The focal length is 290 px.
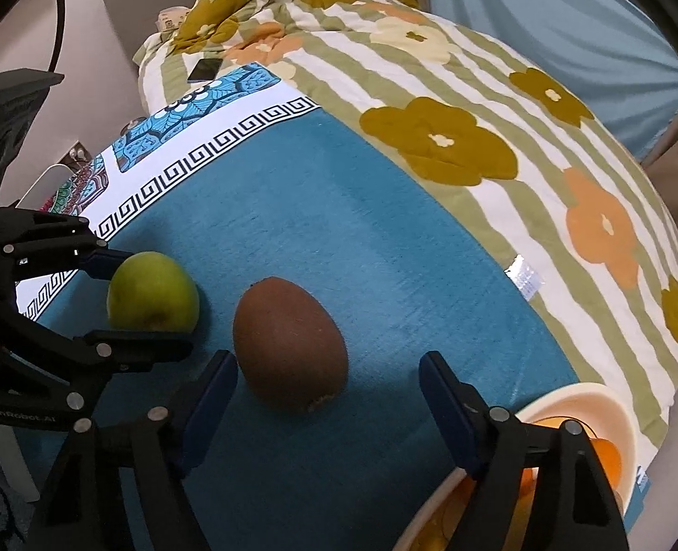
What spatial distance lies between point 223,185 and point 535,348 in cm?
24.0

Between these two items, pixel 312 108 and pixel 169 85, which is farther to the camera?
pixel 169 85

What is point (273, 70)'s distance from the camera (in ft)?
1.825

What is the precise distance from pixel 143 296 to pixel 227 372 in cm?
5.8

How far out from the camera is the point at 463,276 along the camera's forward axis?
0.544 ft

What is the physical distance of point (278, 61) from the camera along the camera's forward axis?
1.897 feet

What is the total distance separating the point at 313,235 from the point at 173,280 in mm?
87

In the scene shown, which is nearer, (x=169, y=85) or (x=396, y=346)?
(x=396, y=346)

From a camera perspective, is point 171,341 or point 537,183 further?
point 537,183

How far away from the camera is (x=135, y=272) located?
0.112 metres

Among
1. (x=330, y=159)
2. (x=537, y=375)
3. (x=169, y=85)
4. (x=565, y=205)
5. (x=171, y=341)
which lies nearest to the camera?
(x=171, y=341)

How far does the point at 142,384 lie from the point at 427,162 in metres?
0.469

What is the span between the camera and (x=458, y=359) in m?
0.146

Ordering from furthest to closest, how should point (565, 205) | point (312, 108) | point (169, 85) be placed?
point (169, 85) > point (565, 205) > point (312, 108)

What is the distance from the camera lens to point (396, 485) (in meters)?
0.119

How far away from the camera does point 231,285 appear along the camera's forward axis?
0.160 m

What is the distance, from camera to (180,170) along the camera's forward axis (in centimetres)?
19.3

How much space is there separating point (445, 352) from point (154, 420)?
0.464 feet

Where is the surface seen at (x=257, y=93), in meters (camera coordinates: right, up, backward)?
(-0.077, 0.178, -0.229)

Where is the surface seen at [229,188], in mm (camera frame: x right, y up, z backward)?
(-77, 62, -186)

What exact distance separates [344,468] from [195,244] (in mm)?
162

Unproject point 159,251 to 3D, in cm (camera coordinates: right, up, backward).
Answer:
(-12.3, 1.7, -16.8)

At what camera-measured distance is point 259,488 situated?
0.118m
